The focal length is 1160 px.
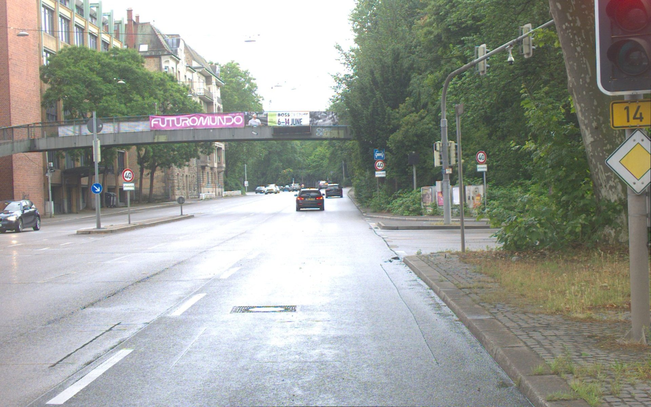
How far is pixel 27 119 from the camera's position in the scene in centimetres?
7891

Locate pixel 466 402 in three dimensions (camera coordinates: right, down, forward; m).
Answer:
(1.01, 1.43, 8.24)

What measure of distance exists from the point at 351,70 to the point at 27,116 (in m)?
22.8

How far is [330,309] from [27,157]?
6712cm

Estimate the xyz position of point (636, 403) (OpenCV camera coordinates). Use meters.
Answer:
(2.05, 1.33, 7.62)

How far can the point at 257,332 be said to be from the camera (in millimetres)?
12374

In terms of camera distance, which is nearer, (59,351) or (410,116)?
(59,351)

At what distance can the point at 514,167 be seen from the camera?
58585 millimetres

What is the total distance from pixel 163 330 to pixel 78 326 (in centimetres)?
125

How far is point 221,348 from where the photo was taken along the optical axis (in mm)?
11132

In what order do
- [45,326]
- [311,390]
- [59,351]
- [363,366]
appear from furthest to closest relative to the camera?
[45,326]
[59,351]
[363,366]
[311,390]

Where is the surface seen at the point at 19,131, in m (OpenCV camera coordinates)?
(-20.40, -4.54, 78.01)

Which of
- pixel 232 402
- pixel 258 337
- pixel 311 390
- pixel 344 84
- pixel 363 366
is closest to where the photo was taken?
pixel 232 402

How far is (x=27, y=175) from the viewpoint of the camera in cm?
7858

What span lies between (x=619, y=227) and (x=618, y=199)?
54cm

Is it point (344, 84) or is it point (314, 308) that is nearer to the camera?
point (314, 308)

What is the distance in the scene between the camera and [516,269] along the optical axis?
18659 mm

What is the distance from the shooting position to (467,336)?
1182cm

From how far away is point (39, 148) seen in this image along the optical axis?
73.1 meters

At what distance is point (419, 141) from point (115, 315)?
4728cm

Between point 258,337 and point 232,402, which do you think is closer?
point 232,402

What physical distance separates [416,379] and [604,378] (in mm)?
1582

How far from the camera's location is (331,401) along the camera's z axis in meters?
8.41
